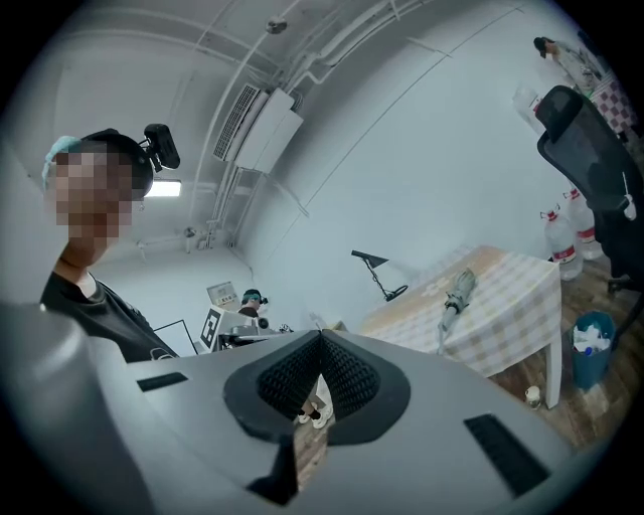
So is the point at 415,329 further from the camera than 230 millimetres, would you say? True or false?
True
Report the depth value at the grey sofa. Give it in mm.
I can't tell, because I don't see any grey sofa.
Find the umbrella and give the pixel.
458,293
